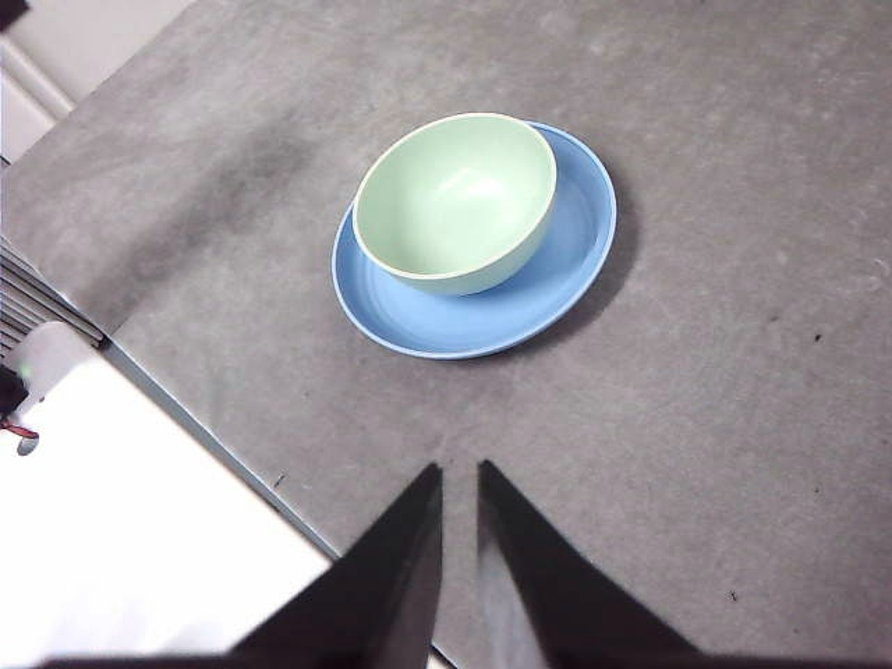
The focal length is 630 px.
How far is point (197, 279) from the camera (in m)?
0.51
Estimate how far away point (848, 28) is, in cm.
44.7
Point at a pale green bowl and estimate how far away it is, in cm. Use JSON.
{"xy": [453, 202], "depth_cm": 45.3}
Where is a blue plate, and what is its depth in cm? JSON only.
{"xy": [420, 324], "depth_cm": 41.8}
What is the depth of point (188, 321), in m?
0.49
